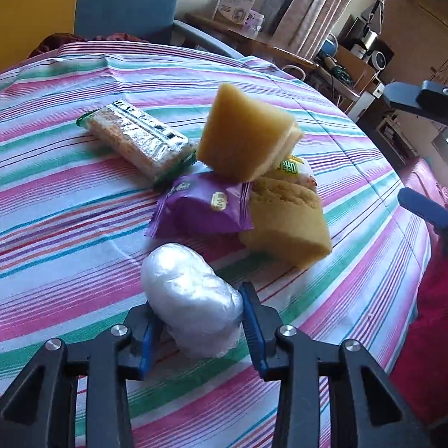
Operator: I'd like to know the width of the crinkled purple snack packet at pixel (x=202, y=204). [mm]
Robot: Maybe 56mm.
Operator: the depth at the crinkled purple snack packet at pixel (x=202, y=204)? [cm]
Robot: About 12.4cm from the camera.
